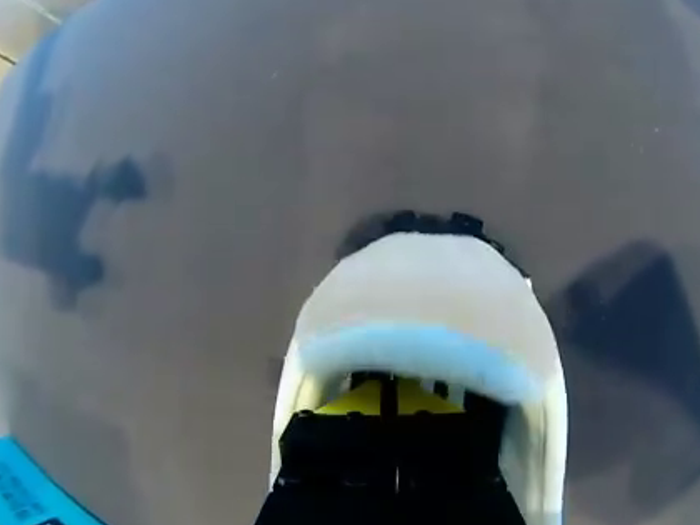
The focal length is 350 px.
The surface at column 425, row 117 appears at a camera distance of 17.2 centimeters.
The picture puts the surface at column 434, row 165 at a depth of 16.9 centimeters.
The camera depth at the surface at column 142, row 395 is 20.8 centimeters.
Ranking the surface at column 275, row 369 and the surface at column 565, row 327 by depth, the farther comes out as the surface at column 275, row 369.
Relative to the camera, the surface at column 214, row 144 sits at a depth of 20.3 centimeters.
